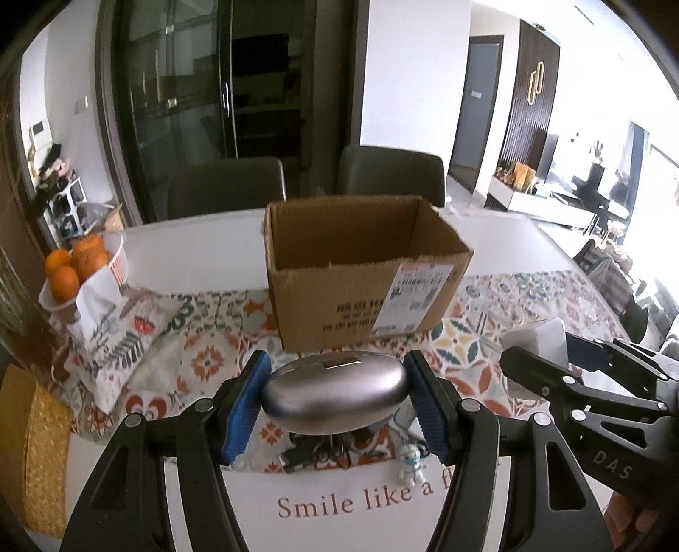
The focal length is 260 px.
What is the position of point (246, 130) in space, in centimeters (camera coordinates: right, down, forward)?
(-60.4, -106.0, 144.8)

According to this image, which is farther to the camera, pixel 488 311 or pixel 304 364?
pixel 488 311

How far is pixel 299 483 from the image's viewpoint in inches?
9.01

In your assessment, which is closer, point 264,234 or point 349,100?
point 264,234

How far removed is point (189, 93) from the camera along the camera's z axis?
988 mm

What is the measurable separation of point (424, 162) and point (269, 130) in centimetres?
119.6

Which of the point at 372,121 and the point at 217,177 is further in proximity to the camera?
the point at 372,121

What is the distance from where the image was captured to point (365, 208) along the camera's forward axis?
0.37 meters

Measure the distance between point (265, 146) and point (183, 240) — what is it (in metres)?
1.34

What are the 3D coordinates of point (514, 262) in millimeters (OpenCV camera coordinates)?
(444, -66, 539)

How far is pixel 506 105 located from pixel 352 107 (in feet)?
6.58

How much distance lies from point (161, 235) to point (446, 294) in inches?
26.14

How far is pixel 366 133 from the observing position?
4.160 feet

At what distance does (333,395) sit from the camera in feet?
0.30

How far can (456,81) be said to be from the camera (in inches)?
40.85

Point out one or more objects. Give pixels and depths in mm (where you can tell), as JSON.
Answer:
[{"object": "small white-and-blue figurine", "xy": [411, 465], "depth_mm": 229}, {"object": "adapter", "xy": [539, 340], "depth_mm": 114}, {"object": "dark keyring", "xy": [316, 454]}, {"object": "silver oval case", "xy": [335, 397], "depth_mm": 92}]

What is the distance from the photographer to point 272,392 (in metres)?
0.10

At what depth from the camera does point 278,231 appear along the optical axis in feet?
1.18
